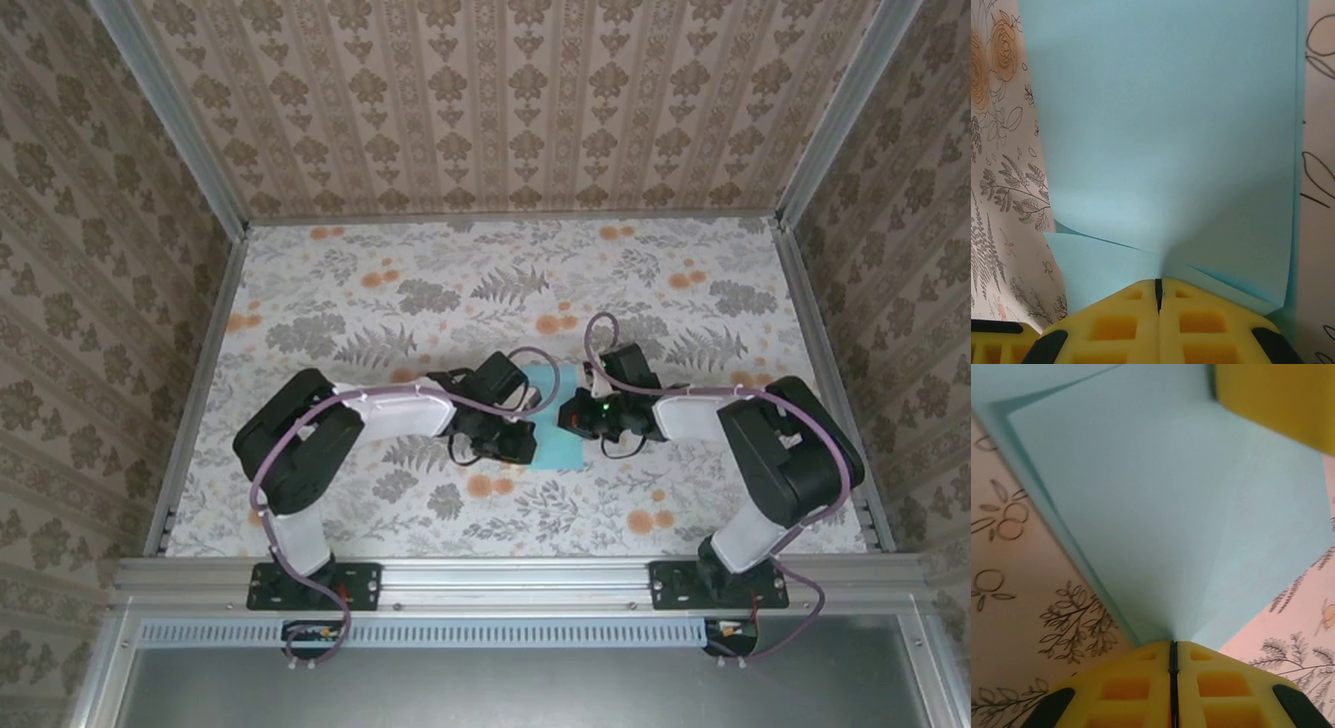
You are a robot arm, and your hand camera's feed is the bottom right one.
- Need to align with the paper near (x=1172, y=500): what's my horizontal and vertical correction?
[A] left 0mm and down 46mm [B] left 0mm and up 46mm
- B
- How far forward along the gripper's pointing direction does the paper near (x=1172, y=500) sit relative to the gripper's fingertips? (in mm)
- 14mm
